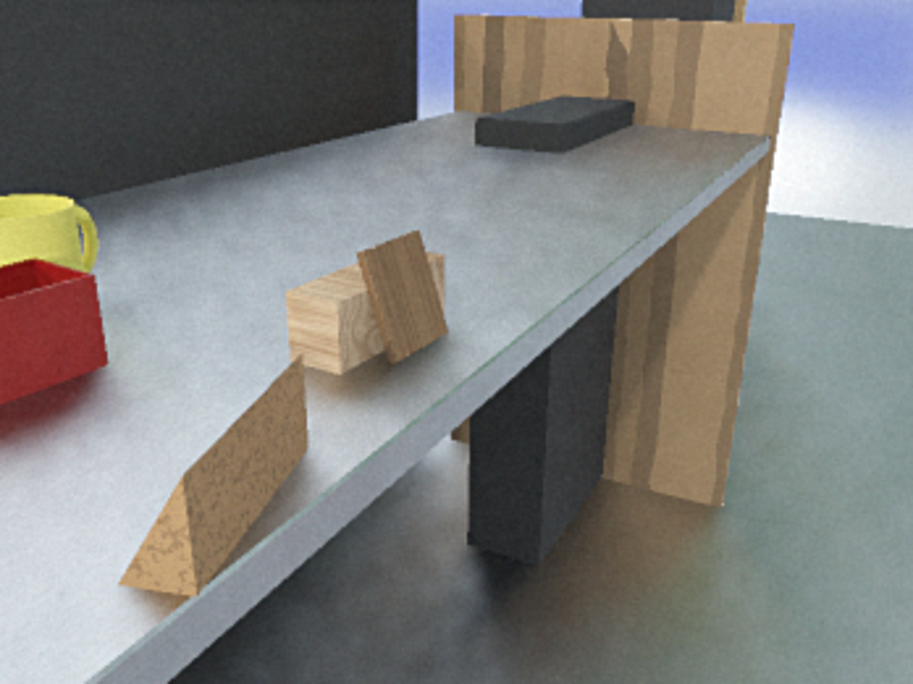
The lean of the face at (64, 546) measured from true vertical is 90 deg.
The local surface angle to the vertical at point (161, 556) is 0 deg.
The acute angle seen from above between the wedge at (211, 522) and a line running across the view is 78 deg.
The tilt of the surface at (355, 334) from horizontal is 90 deg.
